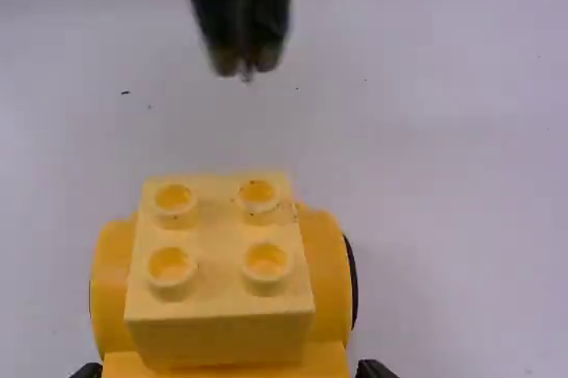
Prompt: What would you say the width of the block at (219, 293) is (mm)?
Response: 31

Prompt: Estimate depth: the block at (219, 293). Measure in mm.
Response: 70

